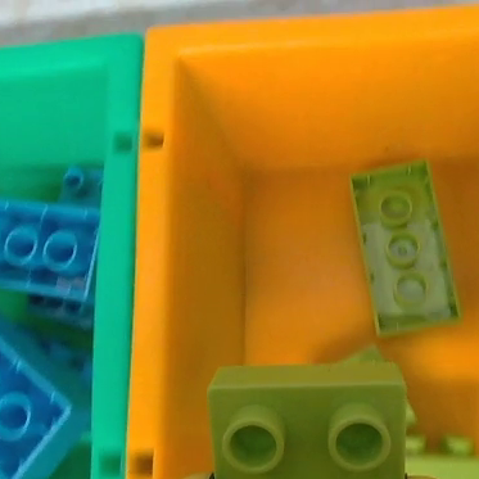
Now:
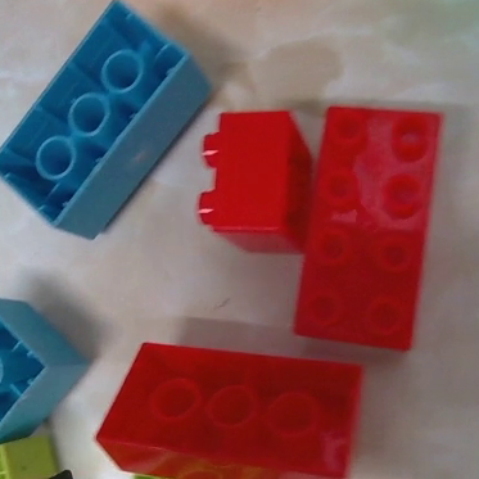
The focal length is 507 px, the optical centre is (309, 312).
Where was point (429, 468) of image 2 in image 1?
out of view
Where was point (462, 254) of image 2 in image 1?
out of view
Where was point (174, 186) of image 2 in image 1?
out of view
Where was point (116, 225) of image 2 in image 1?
out of view
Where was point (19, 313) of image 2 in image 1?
out of view
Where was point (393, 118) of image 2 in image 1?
out of view
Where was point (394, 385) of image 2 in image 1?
out of view
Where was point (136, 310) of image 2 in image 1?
out of view
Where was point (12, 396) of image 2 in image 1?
out of view
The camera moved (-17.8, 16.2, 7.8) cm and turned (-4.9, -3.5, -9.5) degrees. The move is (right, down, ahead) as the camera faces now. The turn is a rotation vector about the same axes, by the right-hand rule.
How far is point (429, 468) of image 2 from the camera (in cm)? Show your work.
Same point in image 1: out of view, so can't triangulate
Depth by eye ≈ 14.4 cm
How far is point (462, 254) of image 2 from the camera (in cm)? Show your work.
Same point in image 1: out of view, so can't triangulate
Depth by eye ≈ 14.7 cm
